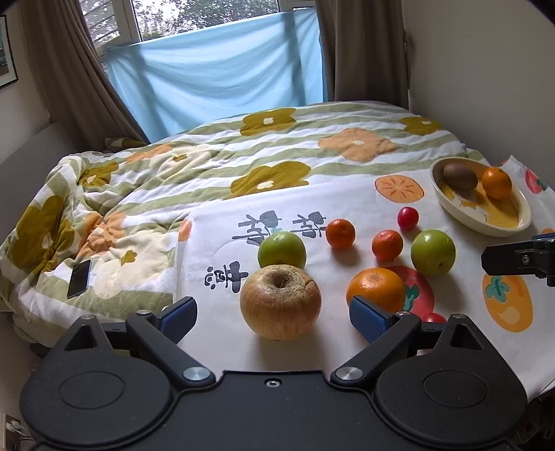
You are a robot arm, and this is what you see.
| measured depth of the spot at pixel (243, 128) (m) | 1.133 |
| the spot at pixel (373, 117) camera depth (m) | 1.033 |
| distance from camera to the spot at pixel (215, 323) (m) | 0.263 |
| distance camera to the spot at pixel (181, 245) (m) | 0.349 |
| the spot at pixel (215, 323) / the spot at pixel (339, 146) distance (m) | 0.810 |
| larger camera distance the spot at pixel (339, 146) or the spot at pixel (66, 136) | spot at pixel (66, 136) |
| measured depth of the spot at pixel (91, 274) (m) | 0.609 |
| line length the spot at pixel (373, 117) to the spot at pixel (181, 245) (m) | 1.072 |
